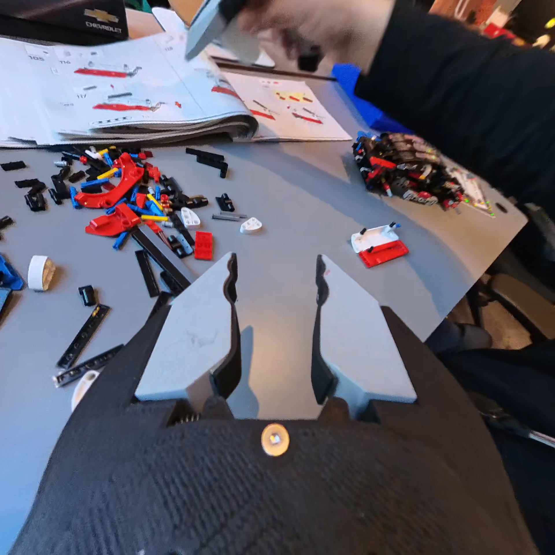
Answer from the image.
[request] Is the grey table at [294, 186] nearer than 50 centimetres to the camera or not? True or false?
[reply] True.
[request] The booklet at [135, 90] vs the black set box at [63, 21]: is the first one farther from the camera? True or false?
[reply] False.
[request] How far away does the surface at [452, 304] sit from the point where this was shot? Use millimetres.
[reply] Its depth is about 326 millimetres.
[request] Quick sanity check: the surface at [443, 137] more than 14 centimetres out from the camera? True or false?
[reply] True.
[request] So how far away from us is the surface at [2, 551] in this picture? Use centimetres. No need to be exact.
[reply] About 11 centimetres from the camera.
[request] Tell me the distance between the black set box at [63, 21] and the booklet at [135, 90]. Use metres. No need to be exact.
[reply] roughly 0.19 metres
